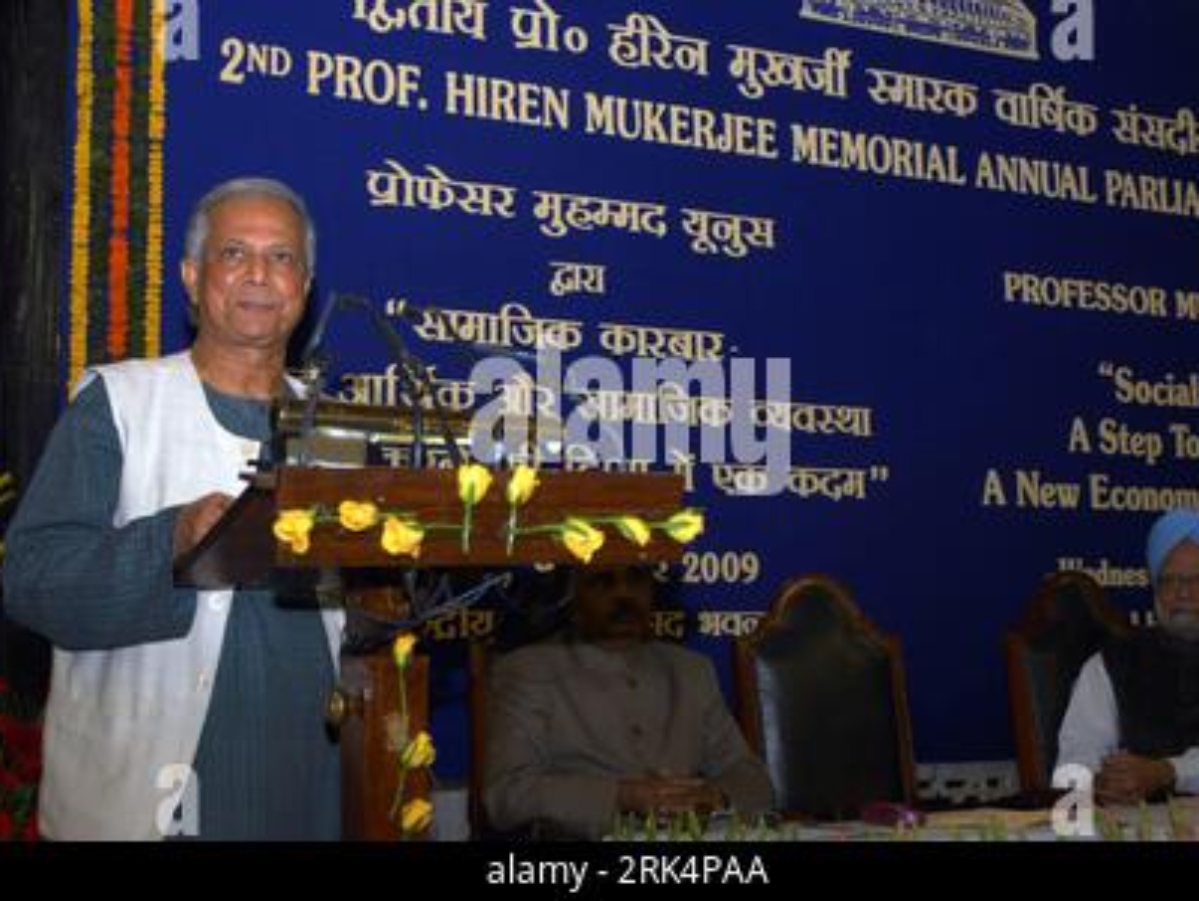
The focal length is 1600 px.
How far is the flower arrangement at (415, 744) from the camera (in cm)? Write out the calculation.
Endpoints: (413, 633), (412, 838)
True span ~ 24.5 cm
Apparent span = sqrt((413 - 412)**2 + (838 - 633)**2) = 205 px
Distance from the camera = focal length * true span / apparent span = 1600 * 24.5 / 205 = 191.2 cm
